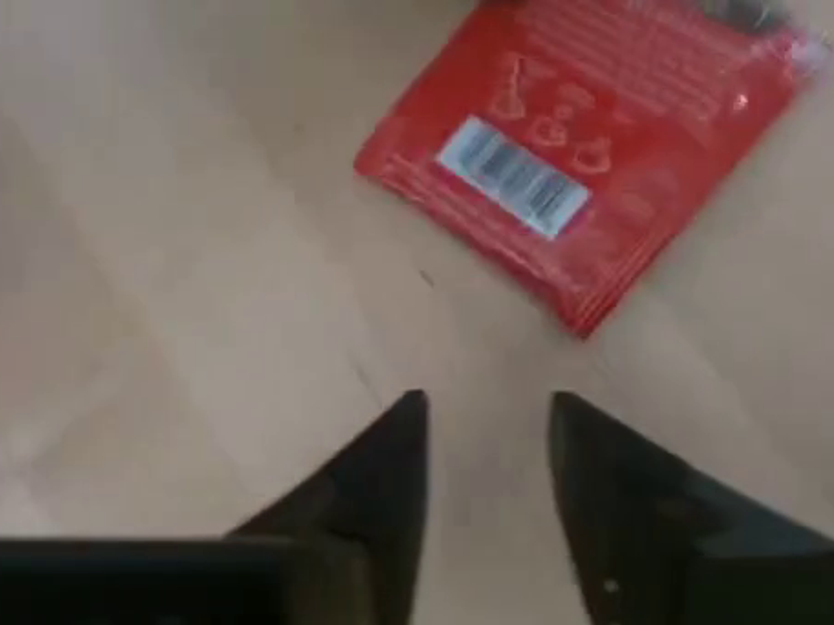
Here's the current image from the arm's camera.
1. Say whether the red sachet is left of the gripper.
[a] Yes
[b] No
[b]
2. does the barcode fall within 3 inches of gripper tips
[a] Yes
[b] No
[a]
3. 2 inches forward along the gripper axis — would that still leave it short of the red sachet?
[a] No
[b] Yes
[a]
